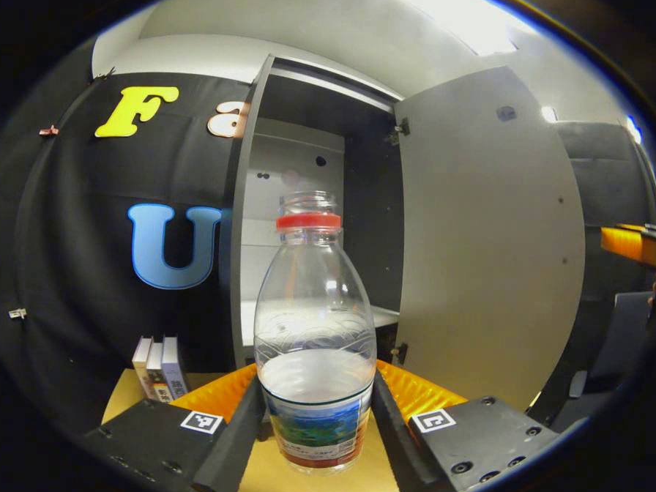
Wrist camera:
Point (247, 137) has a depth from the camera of 32 cm.
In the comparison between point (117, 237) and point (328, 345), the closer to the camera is point (328, 345).
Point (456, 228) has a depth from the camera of 39 cm.
